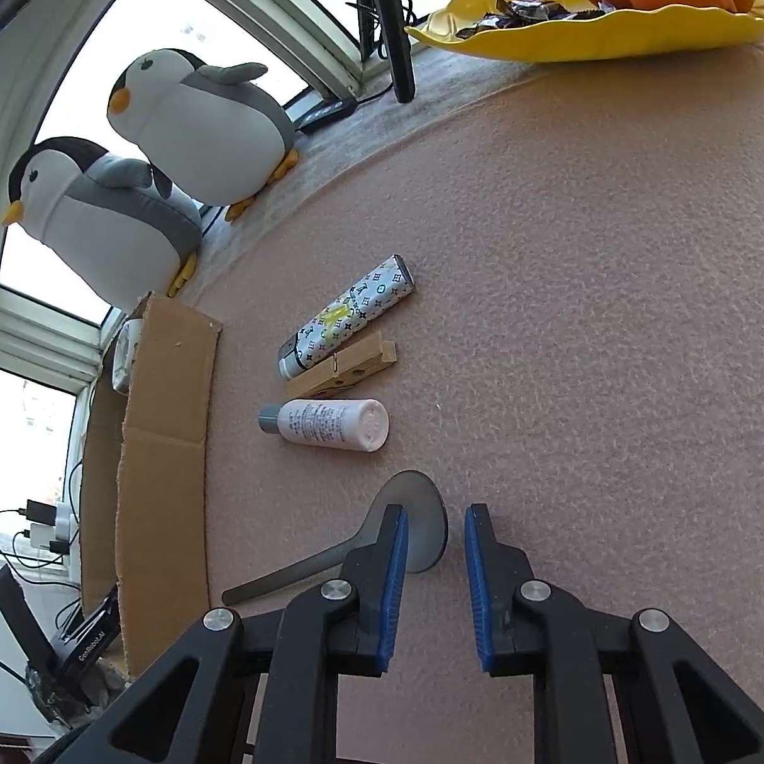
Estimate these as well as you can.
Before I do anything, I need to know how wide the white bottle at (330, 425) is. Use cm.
1.9 cm.
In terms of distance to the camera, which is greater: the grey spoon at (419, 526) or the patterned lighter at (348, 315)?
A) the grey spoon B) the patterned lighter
B
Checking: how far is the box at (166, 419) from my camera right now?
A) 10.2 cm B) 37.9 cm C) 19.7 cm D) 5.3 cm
C
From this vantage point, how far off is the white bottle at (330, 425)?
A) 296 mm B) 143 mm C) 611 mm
B
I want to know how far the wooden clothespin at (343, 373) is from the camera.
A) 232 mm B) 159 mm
B
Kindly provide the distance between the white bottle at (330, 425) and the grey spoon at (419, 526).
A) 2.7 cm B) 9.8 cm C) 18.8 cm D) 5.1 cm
D
